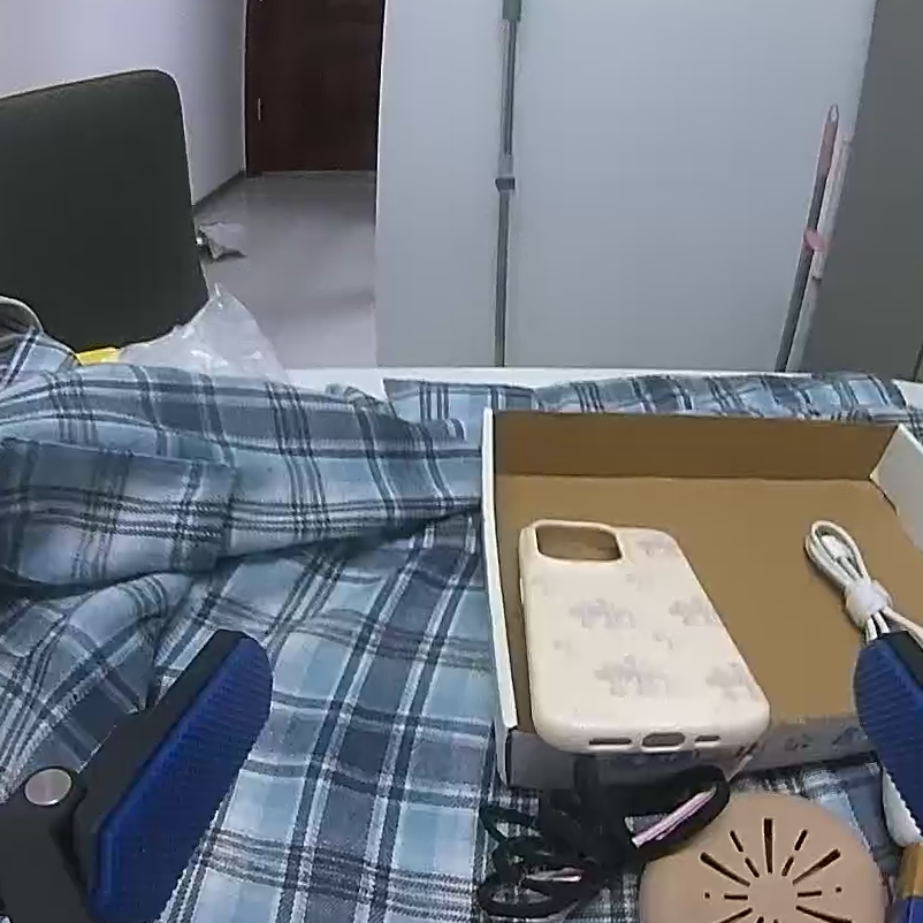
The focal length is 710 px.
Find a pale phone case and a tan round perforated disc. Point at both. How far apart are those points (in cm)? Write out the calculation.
Pale phone case: pixel (631, 654), depth ≈ 22.3 cm
Tan round perforated disc: pixel (765, 920), depth ≈ 17.0 cm
Gap across the image ≈ 8.4 cm
Depth gap = 22.3 − 17.0 = 5.3 cm
Total distance = √(gap across the image² + depth gap²) = √(8.4² + 5.3²) = 9.9 cm
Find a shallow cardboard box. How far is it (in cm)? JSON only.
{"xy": [739, 488], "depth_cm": 37.8}
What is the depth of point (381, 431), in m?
0.340
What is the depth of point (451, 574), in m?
0.309
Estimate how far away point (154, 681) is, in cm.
22.7
